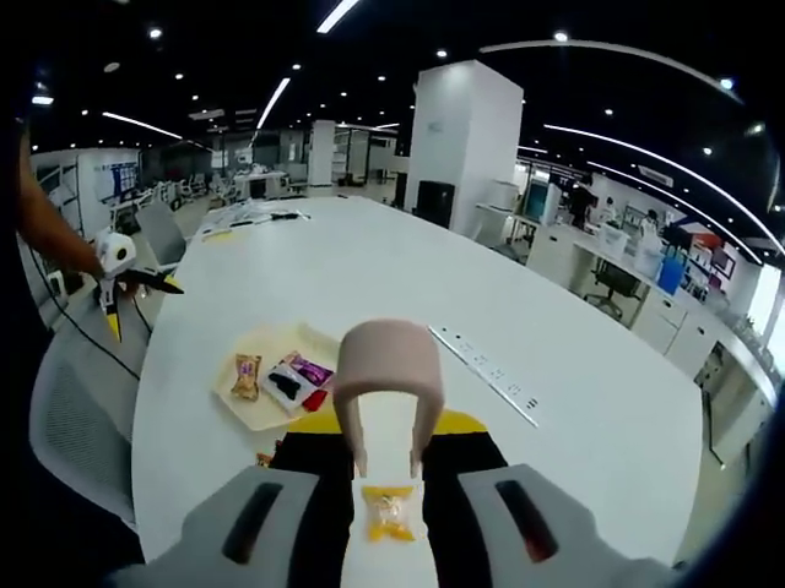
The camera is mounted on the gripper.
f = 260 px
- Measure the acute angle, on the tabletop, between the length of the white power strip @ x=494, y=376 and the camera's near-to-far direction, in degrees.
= 36
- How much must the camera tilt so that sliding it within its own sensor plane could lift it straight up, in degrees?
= 29
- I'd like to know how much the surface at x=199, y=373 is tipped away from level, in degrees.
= 0
